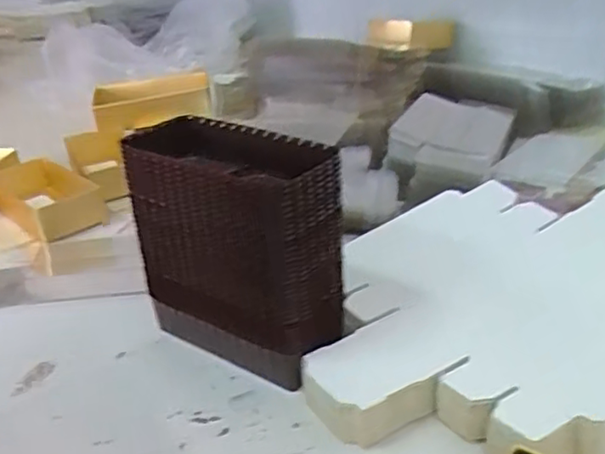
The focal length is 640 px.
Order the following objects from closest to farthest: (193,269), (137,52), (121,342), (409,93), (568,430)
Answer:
(568,430)
(193,269)
(121,342)
(409,93)
(137,52)

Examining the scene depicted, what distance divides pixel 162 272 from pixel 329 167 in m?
0.122

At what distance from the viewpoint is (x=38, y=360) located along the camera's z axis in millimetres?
379

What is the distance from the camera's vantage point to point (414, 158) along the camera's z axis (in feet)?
1.646

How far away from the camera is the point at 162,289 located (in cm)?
37.0

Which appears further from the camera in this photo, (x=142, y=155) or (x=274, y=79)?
(x=274, y=79)

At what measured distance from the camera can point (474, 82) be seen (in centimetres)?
64.2

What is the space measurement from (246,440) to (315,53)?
43.9 centimetres

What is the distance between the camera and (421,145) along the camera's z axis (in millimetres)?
511

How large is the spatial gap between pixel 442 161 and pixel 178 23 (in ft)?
1.712

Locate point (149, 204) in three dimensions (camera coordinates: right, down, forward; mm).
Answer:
(-84, -12, 349)

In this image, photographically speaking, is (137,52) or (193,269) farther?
(137,52)

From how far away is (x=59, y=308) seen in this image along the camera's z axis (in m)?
0.429

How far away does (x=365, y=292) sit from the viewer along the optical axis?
1.247 feet

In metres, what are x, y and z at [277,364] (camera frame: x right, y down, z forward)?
(-0.013, 0.073, 0.341)

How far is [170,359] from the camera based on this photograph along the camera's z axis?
0.375 metres

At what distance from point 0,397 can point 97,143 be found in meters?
0.348

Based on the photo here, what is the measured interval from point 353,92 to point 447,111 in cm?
9.1

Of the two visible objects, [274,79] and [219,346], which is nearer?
[219,346]

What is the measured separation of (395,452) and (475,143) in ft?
1.024

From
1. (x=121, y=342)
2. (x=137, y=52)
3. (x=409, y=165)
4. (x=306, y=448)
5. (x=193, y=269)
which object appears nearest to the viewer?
(x=306, y=448)

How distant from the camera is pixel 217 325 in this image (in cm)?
35.4

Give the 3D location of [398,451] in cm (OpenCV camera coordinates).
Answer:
(4.5, 10.6, 30.1)
